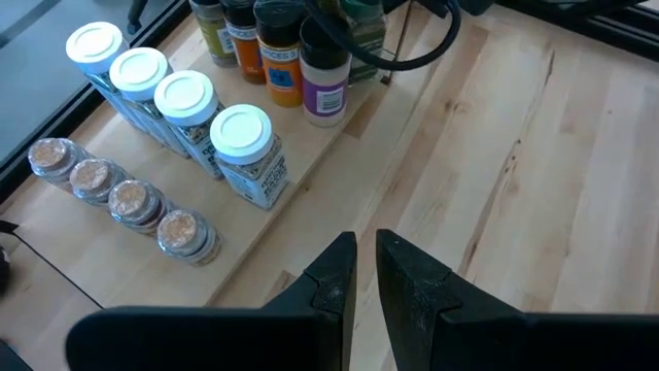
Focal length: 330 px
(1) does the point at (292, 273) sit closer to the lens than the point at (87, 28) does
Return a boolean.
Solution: false
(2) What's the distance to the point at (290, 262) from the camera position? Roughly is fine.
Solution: 359 mm
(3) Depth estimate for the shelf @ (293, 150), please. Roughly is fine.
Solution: 359 mm
